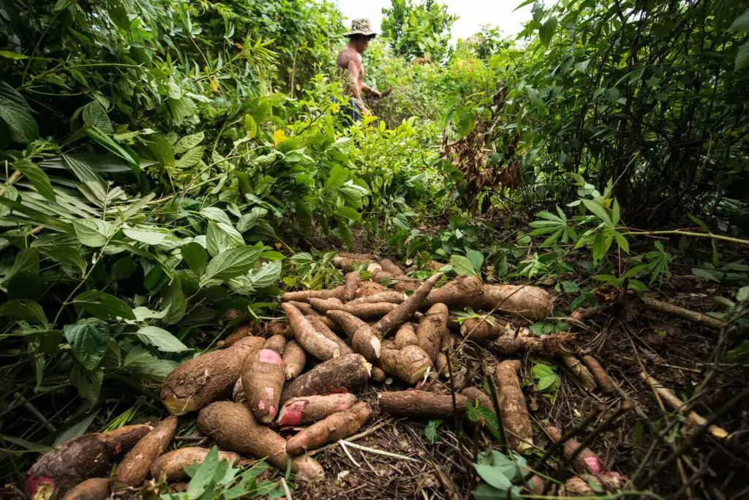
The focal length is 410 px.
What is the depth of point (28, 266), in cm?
107.6
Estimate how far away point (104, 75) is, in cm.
154.1
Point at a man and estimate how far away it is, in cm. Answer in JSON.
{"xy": [355, 66], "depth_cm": 357.2}
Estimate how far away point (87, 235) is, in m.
1.152
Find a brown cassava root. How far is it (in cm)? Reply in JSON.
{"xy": [251, 438], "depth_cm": 106.2}
